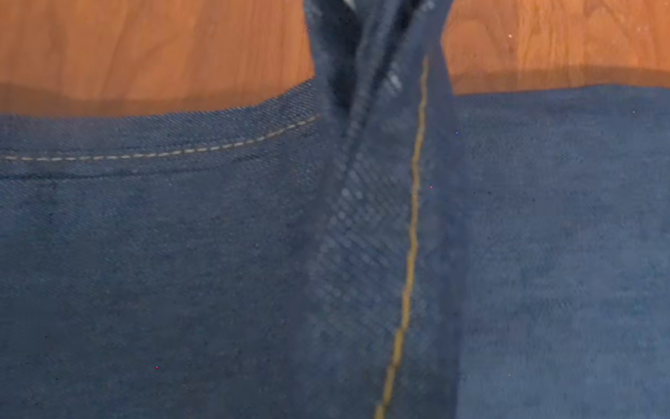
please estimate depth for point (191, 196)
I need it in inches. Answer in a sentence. Seen from the camera, point (191, 196) lies at a depth of 7.8in.
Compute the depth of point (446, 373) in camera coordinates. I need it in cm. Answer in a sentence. Measured from the camera, point (446, 373) is 8.5cm away.
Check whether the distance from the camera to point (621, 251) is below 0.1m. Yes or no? no
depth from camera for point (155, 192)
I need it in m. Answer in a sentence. Point (155, 192) is at a depth of 0.201m.
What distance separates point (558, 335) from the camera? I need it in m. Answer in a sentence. The camera is separated from point (558, 335) by 0.225m.
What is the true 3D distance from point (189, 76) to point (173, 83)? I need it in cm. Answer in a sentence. The vector from point (189, 76) to point (173, 83) has a length of 0.7cm.
